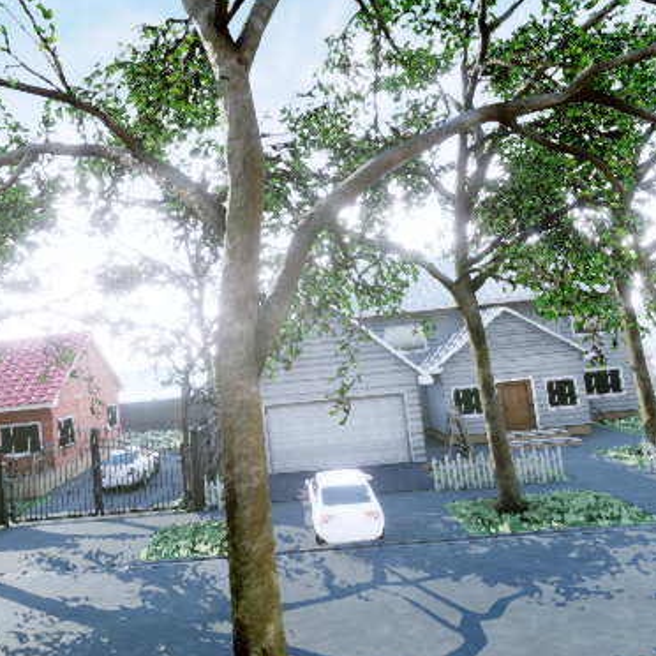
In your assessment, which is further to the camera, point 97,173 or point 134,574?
point 134,574

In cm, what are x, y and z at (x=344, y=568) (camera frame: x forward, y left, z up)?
(1313, -26, -539)

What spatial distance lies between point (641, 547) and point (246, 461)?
1144 centimetres

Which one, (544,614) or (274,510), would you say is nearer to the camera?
(544,614)

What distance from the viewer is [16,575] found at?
13.7 metres

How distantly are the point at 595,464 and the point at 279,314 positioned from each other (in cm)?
1823

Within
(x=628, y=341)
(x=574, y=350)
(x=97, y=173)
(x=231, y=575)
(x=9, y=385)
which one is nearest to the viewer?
(x=231, y=575)

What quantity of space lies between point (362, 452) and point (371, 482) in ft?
4.74

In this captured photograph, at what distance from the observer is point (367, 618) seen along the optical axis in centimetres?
1069

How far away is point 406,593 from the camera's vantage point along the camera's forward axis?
38.4 feet

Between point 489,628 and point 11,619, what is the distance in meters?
9.29

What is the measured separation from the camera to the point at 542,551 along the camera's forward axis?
44.8 ft

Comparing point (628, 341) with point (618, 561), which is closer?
point (618, 561)

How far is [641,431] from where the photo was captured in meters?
26.4

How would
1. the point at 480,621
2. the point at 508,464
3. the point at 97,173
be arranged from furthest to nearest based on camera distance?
the point at 508,464 → the point at 480,621 → the point at 97,173

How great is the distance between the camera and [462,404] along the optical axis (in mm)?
26156

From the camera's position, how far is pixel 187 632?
33.9 ft

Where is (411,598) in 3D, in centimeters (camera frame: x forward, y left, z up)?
(1144, -149, -518)

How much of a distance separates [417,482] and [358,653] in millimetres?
10290

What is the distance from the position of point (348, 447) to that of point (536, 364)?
10.4 m

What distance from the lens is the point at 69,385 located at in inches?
1007

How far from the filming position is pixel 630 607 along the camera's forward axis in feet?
35.4

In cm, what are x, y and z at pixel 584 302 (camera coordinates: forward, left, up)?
(1350, -552, 60)
